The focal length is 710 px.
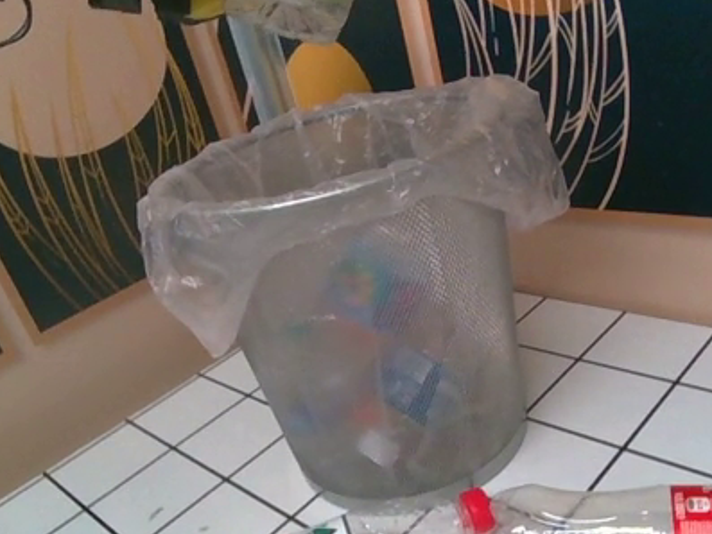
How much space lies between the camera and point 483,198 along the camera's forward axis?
0.456 metres

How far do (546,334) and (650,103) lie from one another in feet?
0.826

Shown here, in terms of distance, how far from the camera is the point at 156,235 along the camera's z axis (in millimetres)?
481

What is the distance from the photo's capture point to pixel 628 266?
0.723 m

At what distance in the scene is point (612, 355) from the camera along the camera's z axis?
67.3 cm

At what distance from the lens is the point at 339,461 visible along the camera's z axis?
552 mm

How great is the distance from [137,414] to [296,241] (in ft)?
1.544

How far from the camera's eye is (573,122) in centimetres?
70.0

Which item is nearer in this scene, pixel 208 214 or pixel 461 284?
pixel 208 214

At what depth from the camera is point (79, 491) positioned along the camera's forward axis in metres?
0.703

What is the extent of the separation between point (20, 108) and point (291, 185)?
1.132 ft

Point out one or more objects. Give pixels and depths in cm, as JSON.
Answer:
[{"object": "bin", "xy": [366, 301], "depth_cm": 46.8}]

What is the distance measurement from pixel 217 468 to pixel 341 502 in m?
0.157

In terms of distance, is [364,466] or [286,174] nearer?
[364,466]

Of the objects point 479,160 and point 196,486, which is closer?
point 479,160

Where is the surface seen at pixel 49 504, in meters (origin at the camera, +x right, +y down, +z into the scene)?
(-0.302, 0.234, 0.698)

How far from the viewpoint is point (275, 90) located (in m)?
0.969

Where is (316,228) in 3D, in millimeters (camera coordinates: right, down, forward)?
(-23, -23, 432)
